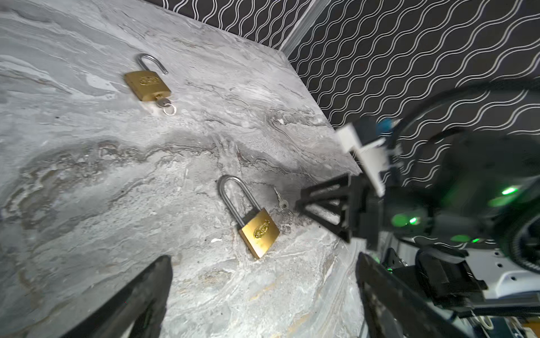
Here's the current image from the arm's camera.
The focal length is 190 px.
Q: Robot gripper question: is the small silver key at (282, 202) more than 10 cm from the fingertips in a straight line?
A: yes
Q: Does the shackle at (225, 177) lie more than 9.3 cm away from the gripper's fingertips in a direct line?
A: yes
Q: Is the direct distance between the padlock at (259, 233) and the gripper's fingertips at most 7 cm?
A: no
